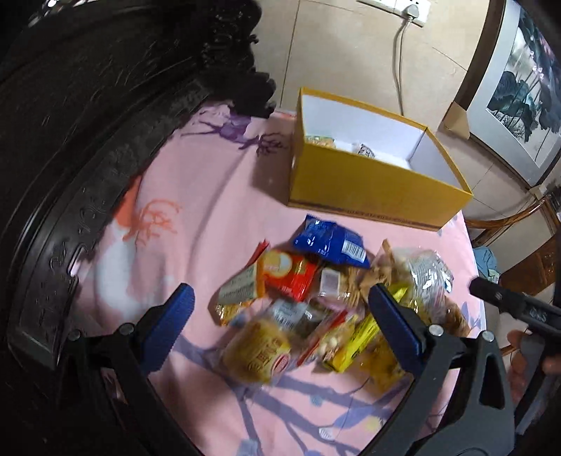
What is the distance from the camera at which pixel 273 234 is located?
310 millimetres

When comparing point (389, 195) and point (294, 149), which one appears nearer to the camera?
point (389, 195)

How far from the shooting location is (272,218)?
326 mm

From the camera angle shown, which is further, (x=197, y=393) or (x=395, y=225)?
(x=395, y=225)

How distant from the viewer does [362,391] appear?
19.3cm

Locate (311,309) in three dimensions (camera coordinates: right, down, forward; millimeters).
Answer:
(36, 100, 234)

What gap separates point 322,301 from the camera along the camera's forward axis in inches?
8.71

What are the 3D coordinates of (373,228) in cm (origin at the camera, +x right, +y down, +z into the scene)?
(16.0, 0.9, 34.2)

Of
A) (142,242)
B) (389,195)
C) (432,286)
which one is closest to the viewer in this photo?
(432,286)

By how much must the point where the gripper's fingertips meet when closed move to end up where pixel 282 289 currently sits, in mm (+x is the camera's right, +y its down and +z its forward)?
(3, 38, 100)

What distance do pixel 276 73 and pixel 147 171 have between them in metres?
0.404

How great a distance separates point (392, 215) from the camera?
0.333m

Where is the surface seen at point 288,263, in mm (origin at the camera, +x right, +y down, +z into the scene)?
(10, 47, 249)

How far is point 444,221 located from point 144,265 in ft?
1.684

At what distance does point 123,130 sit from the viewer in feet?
0.805

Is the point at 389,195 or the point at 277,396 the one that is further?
the point at 389,195

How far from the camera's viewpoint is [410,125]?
15.80 inches

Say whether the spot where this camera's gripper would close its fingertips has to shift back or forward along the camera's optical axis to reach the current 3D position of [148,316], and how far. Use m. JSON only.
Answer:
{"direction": "back", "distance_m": 0.057}

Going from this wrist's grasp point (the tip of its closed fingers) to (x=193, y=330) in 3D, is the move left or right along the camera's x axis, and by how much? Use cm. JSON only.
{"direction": "left", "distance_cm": 10.0}

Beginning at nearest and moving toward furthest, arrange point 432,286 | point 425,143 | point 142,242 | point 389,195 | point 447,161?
point 432,286 → point 142,242 → point 389,195 → point 447,161 → point 425,143

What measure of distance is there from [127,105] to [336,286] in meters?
0.396

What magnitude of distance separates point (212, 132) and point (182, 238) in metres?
0.270

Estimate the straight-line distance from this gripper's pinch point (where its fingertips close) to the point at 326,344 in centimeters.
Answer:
11.7

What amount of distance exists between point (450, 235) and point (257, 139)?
0.474m

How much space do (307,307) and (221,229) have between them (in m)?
0.158

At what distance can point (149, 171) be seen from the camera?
1.050ft

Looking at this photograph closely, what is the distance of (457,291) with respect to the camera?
0.947ft
